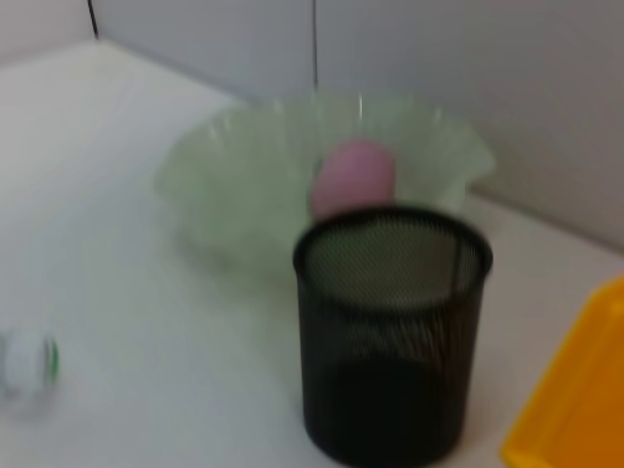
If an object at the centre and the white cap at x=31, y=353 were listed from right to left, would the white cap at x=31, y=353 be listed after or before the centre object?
After.
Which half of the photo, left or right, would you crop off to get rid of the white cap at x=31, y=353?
Left.
